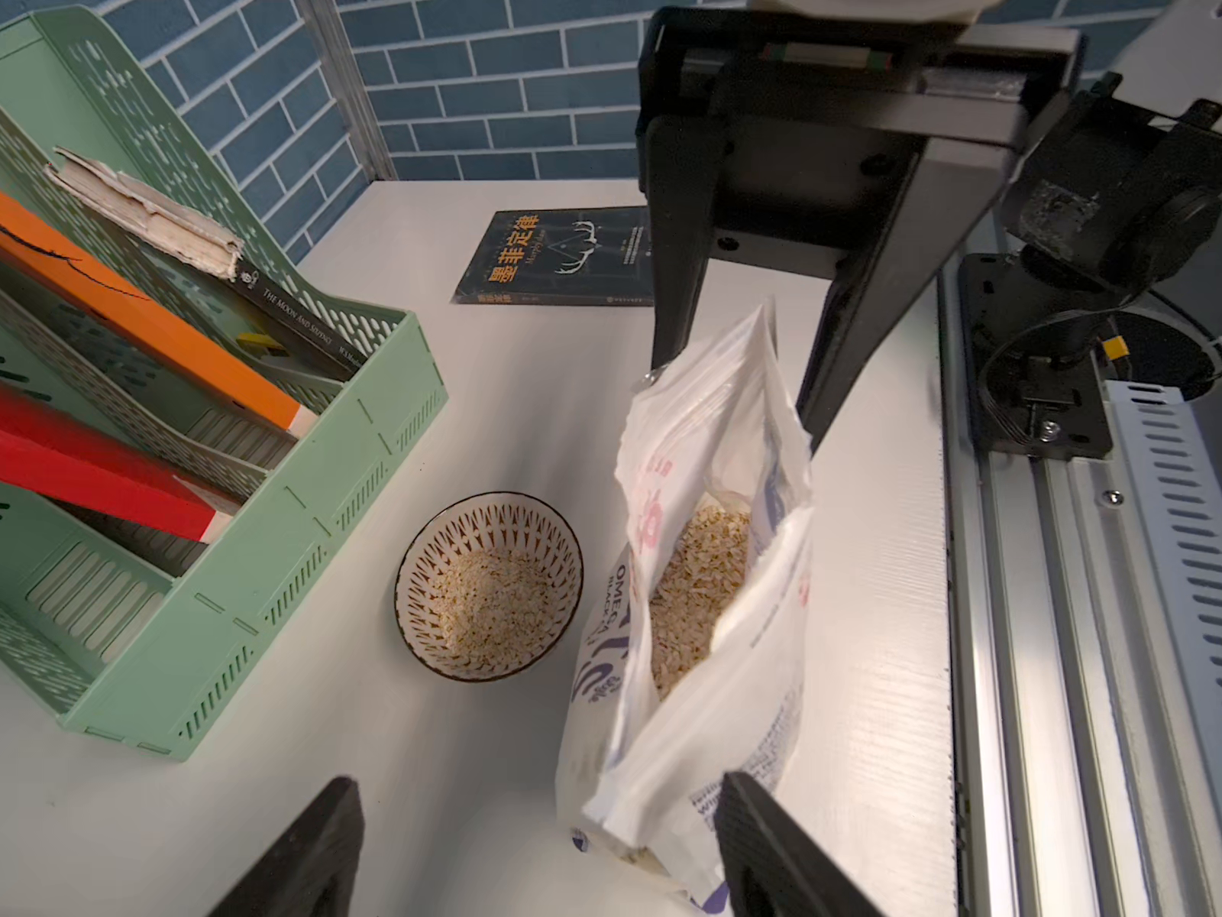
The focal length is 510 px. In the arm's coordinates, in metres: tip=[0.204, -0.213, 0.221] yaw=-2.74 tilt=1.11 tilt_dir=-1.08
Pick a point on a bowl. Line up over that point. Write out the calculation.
Bowl: at (439, 548)
Going straight down, the gripper lands at: (617, 855)
Error right in the picture ≈ -0.096 m
Error up in the picture ≈ 0.153 m
Picture right, in the arm's axes = (cos(yaw), sin(yaw)) = (cos(-2.74), sin(-2.74)) = (-0.920, -0.391)
Picture up, in the arm's axes = (-sin(yaw), cos(yaw)) = (0.391, -0.920)
Move = error right × picture right + error up × picture up = -0.096 × (-0.920, -0.391) + 0.153 × (0.391, -0.920) = (0.148, -0.103) m
Target = tip + move = (0.204, -0.213) + (0.148, -0.103) = (0.352, -0.316) m
Distance to move = √(0.148² + (-0.103)²) = 0.180 m
Already lined up (within 0.02 m)? 0.180 ≥ 0.02, so no
